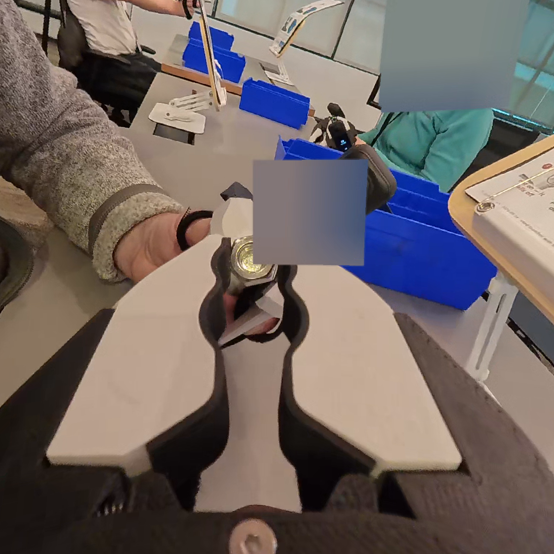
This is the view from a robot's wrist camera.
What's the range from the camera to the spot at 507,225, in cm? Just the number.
27.4

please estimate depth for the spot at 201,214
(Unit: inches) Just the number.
9.4

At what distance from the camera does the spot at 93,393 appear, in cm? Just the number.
7.3

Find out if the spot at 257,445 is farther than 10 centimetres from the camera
yes

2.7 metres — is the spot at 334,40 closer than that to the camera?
no

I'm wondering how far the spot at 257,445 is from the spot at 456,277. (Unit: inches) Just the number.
13.8

